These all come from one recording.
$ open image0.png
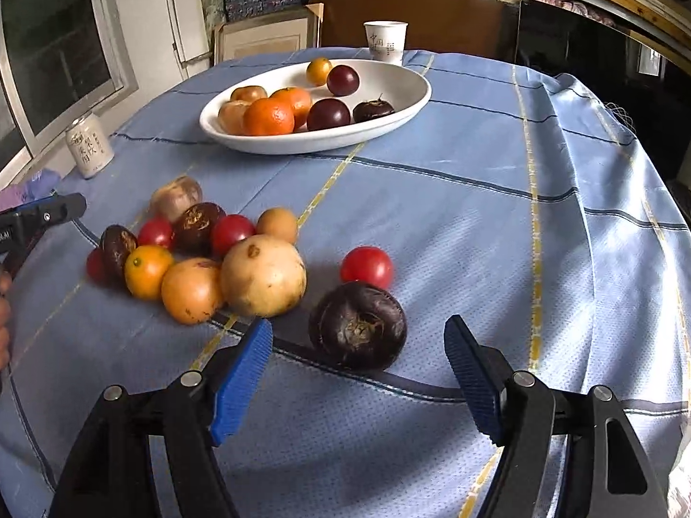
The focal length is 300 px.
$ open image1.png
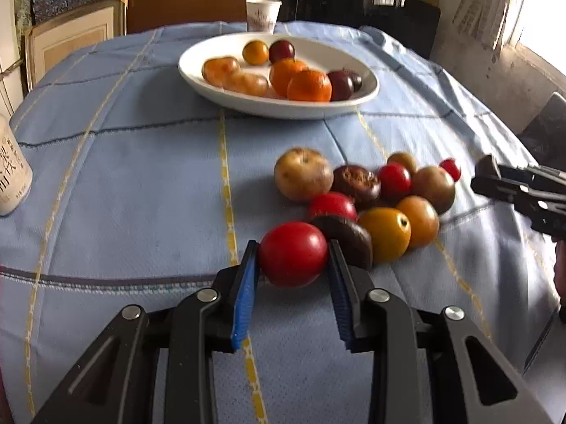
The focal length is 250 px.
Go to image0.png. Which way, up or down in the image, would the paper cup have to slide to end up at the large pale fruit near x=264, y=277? Down.
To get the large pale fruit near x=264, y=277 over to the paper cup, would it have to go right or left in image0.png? Right.
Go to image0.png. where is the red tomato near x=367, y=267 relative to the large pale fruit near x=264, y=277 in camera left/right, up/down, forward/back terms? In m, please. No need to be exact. Right 0.05 m, then up 0.00 m, then forward 0.01 m.
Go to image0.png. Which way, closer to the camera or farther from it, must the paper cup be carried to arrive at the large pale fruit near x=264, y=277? Closer.
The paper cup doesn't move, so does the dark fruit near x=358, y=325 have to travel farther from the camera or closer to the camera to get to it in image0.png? Farther.
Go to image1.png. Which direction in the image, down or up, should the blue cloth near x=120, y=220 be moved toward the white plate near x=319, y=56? Up.
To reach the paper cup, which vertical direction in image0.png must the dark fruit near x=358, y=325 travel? Up.
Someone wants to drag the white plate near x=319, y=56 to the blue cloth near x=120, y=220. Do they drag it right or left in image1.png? Left.
